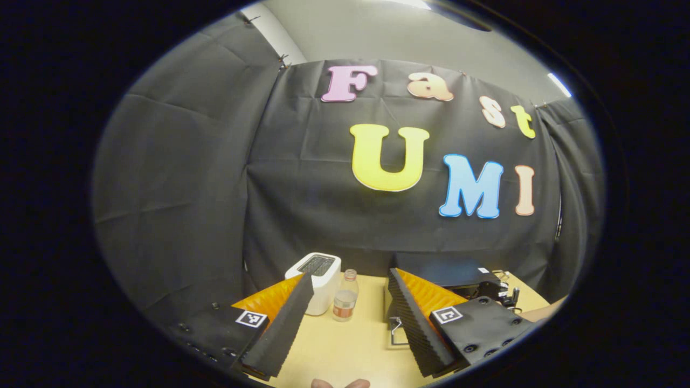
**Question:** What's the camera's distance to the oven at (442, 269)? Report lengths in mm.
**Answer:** 449 mm

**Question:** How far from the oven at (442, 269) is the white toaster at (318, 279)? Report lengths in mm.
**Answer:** 394 mm

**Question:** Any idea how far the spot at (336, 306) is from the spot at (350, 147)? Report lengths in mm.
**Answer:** 716 mm

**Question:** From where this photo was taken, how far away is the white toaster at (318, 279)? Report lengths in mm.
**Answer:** 450 mm

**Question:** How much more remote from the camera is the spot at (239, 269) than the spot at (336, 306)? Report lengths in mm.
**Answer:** 294 mm

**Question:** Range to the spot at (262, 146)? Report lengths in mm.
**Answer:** 799 mm

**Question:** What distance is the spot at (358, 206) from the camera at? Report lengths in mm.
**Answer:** 754 mm

